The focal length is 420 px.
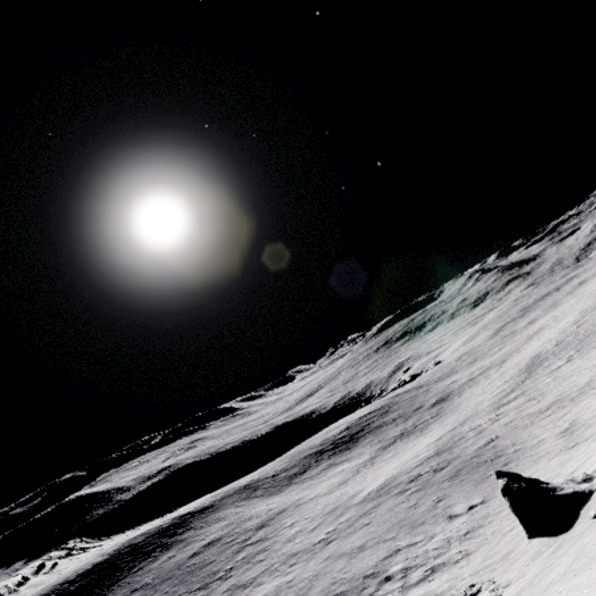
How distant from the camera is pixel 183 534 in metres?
55.2

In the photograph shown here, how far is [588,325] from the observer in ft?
144

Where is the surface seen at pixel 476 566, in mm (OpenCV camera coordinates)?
(7060, 10492, 17386)

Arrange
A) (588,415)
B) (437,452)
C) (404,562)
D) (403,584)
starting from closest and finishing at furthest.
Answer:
1. (403,584)
2. (404,562)
3. (588,415)
4. (437,452)

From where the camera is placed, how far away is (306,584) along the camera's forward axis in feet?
86.0

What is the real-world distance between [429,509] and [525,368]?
2706 centimetres

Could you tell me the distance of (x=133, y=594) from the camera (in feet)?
144

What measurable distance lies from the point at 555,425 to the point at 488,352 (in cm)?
5494

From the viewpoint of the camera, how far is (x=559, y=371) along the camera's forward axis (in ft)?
120

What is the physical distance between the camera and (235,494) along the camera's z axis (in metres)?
64.0

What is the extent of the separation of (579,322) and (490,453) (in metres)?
28.5

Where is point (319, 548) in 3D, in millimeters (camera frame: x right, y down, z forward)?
(1555, 16810, 29955)

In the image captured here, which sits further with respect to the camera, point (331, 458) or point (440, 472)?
point (331, 458)

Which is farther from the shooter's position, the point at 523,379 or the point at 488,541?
the point at 523,379

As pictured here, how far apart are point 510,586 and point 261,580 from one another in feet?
73.9

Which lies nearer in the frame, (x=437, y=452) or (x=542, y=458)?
(x=542, y=458)

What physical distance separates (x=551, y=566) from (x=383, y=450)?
40.9 m

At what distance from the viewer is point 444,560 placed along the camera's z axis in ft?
64.6

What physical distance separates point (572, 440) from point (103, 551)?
62425mm

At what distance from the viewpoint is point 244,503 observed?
190ft

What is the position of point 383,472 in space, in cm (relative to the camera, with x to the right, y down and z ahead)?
(791, 1577, 3988)

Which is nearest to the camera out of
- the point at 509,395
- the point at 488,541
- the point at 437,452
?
the point at 488,541

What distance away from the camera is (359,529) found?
28.7 meters
